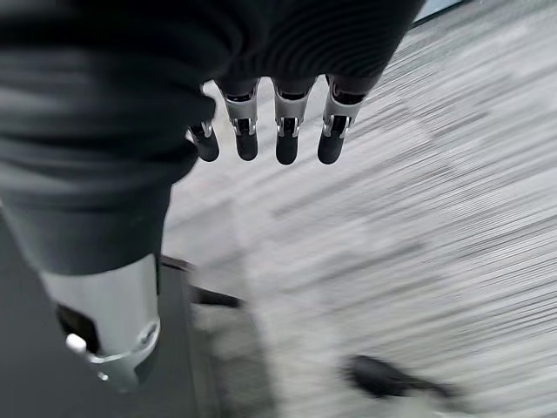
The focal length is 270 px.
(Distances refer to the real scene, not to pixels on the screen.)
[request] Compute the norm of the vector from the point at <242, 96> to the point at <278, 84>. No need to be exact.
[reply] 2cm
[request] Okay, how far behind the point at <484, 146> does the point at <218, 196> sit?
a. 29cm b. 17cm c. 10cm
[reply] a. 29cm
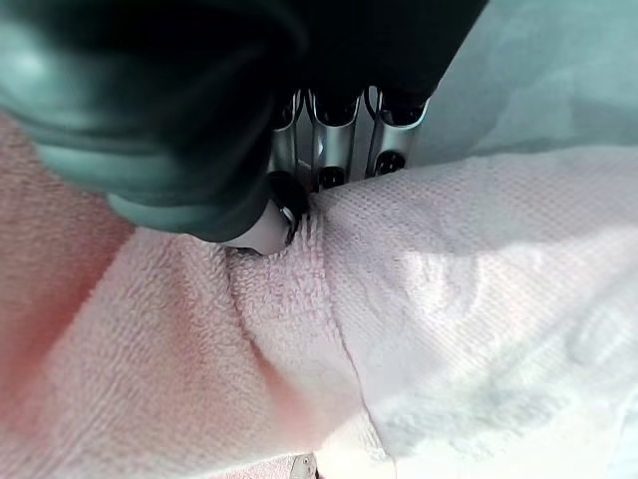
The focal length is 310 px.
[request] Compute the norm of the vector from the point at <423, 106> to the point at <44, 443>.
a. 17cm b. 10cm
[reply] a. 17cm
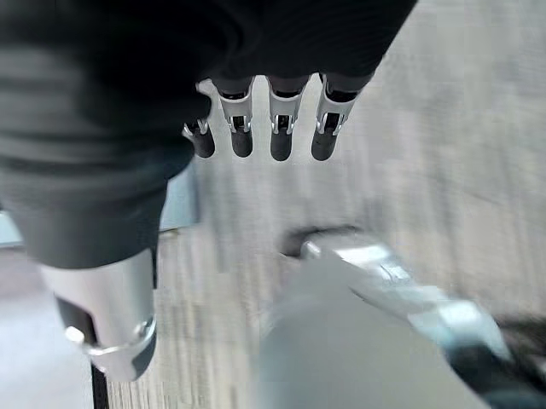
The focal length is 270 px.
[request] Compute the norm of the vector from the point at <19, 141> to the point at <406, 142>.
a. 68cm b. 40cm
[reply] a. 68cm
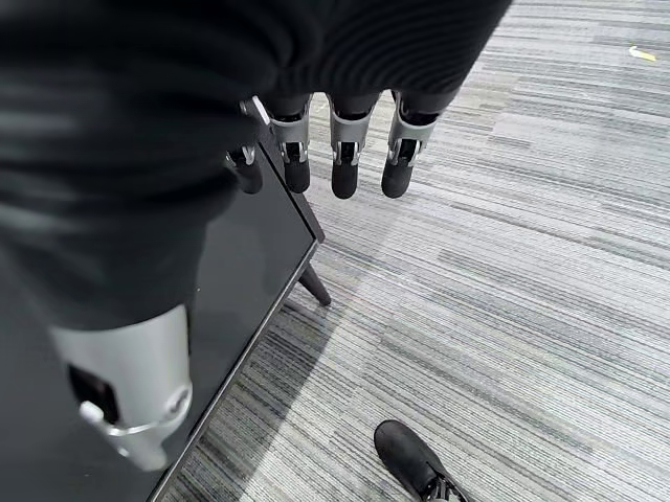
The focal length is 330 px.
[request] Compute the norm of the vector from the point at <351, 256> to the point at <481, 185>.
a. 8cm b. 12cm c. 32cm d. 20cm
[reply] c. 32cm
